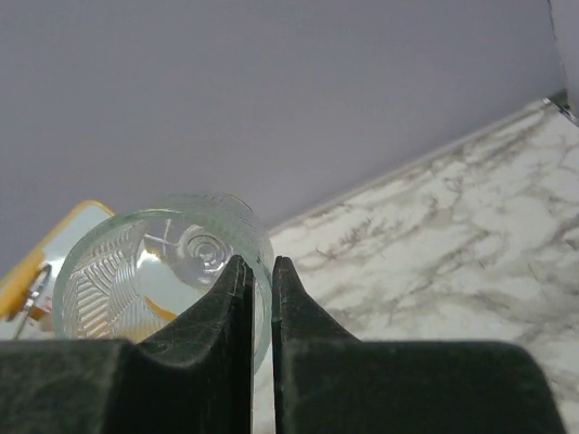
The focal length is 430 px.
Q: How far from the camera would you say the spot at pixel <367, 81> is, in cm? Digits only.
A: 63.2
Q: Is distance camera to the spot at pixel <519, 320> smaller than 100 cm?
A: Yes
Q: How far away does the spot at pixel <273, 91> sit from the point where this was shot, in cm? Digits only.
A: 63.3
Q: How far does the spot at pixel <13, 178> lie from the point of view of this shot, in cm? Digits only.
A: 70.1
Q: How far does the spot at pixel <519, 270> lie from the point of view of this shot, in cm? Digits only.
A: 48.4
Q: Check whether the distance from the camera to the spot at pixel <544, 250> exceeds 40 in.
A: No
